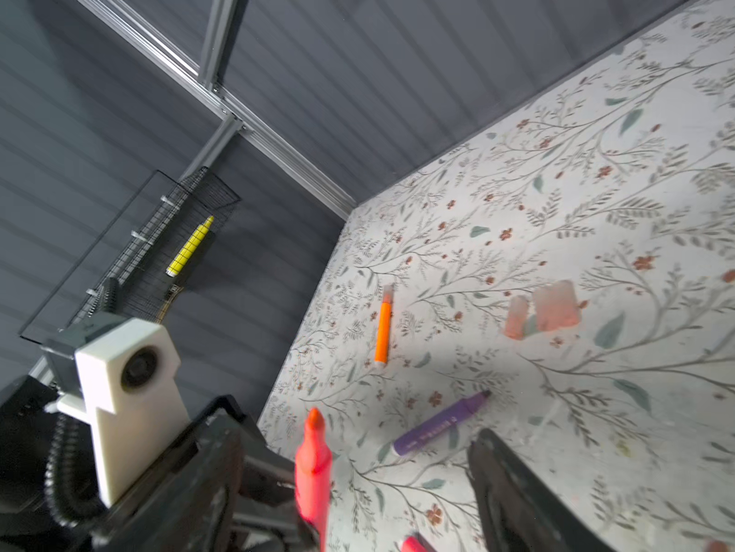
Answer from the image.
please estimate depth for the spot at (145, 255)
I need it in centimetres. Just the number. Answer: 60.7
Quick one: depth of the spot at (582, 210) (centimetres)? Just the number. Answer: 31.9
depth check: the spot at (77, 196) beyond the spot at (551, 314)? Answer: Yes.
Estimate the distance from the camera to the spot at (582, 476). I need it in centimetres. Just the number. Answer: 21.8
What depth would a depth sensor at the camera report for the spot at (634, 180) (centimetres)? Just the number. Answer: 29.1
From this vantage point, how far off is the spot at (137, 277) (centimetres)? Just the number. Answer: 60.0
